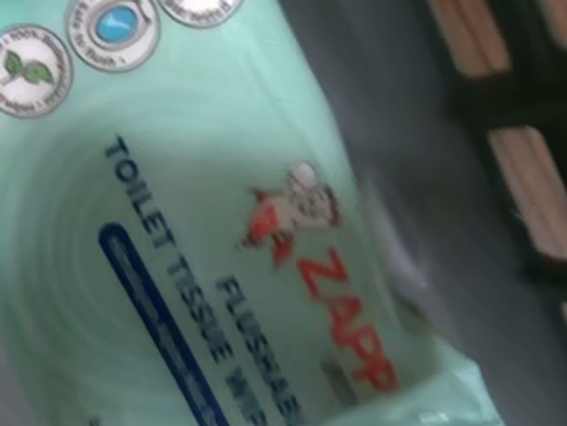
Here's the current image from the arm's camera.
Depth reading at pixel (401, 109)? 4.8 inches.
Pixel (195, 81) or pixel (466, 251), which one's closer? Pixel (195, 81).
What distance is pixel (296, 46) from the camera at? 4.6 inches.
How far away does pixel (449, 400) sit from the point where this was shot? 4.6 inches.
Guess how far pixel (336, 245) is from the lens. 4.4 inches.
Tell me the distance from the camera to pixel (167, 6). 4.1 inches.
